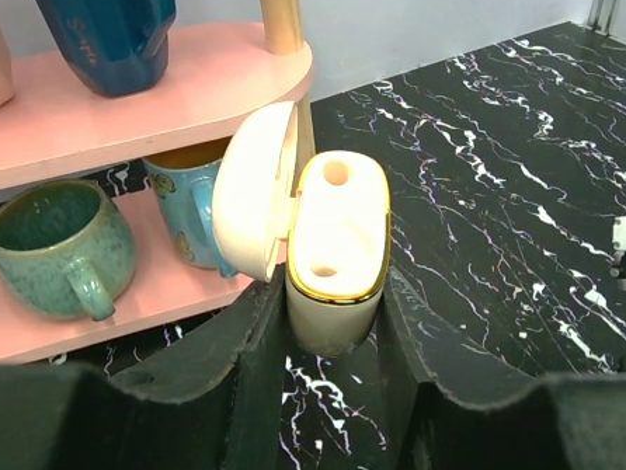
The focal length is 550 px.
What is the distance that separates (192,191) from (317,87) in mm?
385

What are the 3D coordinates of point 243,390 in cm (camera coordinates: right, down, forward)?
(-0.9, 2.0, 7.3)

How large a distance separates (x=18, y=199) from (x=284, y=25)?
263mm

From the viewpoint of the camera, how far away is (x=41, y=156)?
358 mm

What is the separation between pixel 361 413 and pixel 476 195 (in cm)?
27.9

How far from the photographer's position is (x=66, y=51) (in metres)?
0.376

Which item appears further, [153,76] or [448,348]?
[153,76]

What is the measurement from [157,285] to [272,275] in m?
0.385

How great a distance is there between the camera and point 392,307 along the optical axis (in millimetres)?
110

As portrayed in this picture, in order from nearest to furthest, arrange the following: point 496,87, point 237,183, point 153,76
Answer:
point 237,183
point 153,76
point 496,87

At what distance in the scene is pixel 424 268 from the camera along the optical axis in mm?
514

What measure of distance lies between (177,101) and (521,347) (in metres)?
0.330

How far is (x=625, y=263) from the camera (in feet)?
0.986

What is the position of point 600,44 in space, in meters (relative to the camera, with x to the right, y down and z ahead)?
(0.446, -0.297, 0.811)

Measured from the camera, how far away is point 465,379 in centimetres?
7.3

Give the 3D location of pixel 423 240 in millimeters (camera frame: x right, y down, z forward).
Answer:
(110, 5, 541)

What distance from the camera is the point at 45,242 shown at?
1.629 ft

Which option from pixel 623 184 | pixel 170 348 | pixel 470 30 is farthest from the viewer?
pixel 470 30

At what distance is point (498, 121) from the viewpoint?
681 mm

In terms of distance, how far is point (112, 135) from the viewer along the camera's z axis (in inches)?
14.52

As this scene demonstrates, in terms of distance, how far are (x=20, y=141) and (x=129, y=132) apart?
0.245ft

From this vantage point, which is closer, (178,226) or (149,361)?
(149,361)

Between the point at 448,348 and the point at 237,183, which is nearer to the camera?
the point at 448,348
